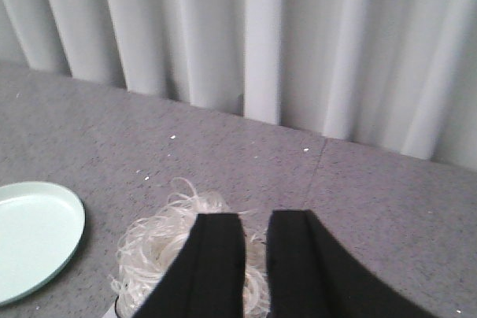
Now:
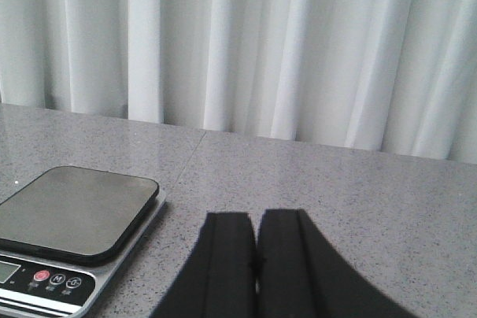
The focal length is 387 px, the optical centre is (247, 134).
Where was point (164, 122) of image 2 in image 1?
[282, 123]
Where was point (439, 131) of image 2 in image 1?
out of view
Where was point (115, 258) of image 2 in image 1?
out of view
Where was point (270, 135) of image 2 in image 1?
[401, 146]
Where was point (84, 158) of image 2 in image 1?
[205, 181]
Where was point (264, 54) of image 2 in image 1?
[407, 56]
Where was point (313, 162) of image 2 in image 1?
[455, 200]
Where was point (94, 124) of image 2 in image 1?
[212, 125]
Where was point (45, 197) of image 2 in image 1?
hidden
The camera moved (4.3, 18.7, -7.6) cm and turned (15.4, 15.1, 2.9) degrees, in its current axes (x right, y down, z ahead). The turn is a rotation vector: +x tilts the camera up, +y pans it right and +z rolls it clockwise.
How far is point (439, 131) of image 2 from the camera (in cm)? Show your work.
Same point in image 1: out of view, so can't triangulate
Estimated depth ≈ 70.1 cm
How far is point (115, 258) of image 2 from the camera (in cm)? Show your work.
Same point in image 1: out of view, so can't triangulate
Estimated depth ≈ 35.6 cm
